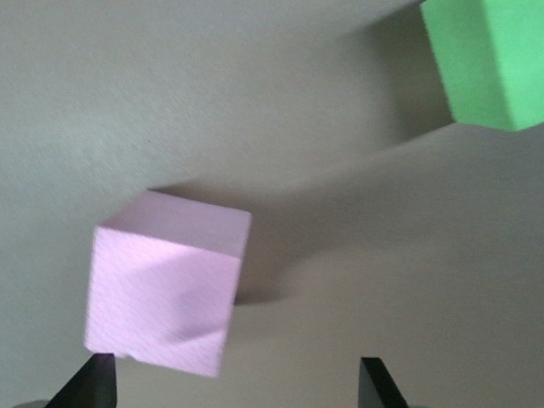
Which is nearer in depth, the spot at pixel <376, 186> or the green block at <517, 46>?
The green block at <517, 46> is nearer the lens.
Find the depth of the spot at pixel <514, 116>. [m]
Estimated at 0.152 metres.
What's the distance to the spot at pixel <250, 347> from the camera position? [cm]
I'd estimate 24.8 centimetres.
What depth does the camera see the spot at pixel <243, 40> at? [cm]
Maybe 20.4 centimetres.
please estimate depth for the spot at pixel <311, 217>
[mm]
Close to 225 millimetres.
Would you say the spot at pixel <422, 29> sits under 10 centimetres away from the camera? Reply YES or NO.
NO.
